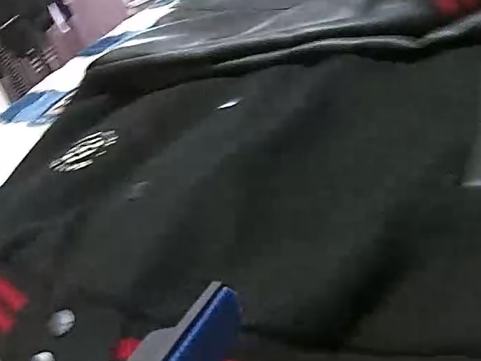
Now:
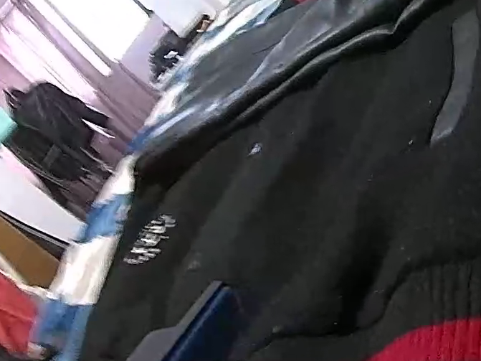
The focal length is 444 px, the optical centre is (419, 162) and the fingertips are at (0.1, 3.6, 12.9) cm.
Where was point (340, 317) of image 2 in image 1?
[328, 330]
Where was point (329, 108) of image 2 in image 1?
[332, 94]
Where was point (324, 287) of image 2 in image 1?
[312, 292]
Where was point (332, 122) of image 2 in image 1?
[334, 110]
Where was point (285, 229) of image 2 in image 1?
[265, 202]
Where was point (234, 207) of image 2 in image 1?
[198, 153]
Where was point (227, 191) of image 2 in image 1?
[189, 133]
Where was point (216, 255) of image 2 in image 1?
[166, 197]
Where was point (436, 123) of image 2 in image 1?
[467, 165]
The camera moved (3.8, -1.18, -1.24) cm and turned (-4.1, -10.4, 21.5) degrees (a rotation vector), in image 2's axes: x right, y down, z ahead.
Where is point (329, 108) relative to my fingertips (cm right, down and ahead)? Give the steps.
Same point in image 1: (332, 94)
Lens distortion: small
With the camera's turn undone = (332, 94) rotated by (4.1, 10.4, -21.5) degrees = (387, 85)
Shift in x = 387 - 329 = 58 px
Pixels from centre = 387 - 419 = -32 px
Depth = (focal length × move right - pixels from centre × move ahead) / shift = (444 × 3.8 - (-32) × (-1.24)) / 58 = (1687.2 - 39.68) / 58 = 1647.52 / 58 = 28.4 cm
Right of the camera ≈ -5.9 cm
Down from the camera ≈ -3.6 cm
From the fingertips = (right, down, depth) - fingertips = (-5.9, -3.6, 28.4) - (0.1, 3.6, 12.9) = (-6.0, -7.2, 15.5) cm
If I closed now, would that point be between the fingertips? no
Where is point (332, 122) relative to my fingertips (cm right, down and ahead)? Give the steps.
Same point in image 1: (334, 110)
Lens distortion: small
With the camera's turn undone = (334, 110) rotated by (4.1, 10.4, -21.5) degrees = (395, 99)
Shift in x = 395 - 332 = 63 px
Pixels from centre = 395 - 419 = -24 px
Depth = (focal length × move right - pixels from centre × move ahead) / shift = (444 × 3.8 - (-24) × (-1.24)) / 63 = (1687.2 - 29.76) / 63 = 1657.44 / 63 = 26.3 cm
Right of the camera = (x - centre x) × depth / focal length = (332 - 419) × 26.3 / 444 = -5.2 cm
Down from the camera = (y - centre y) × depth / focal length = (122 - 162) × 26.3 / 444 = -2.4 cm
From the fingertips = (right, down, depth) - fingertips = (-5.2, -2.4, 26.3) - (0.1, 3.6, 12.9) = (-5.3, -6.0, 13.4) cm
If I closed now, would that point be between the fingertips? no
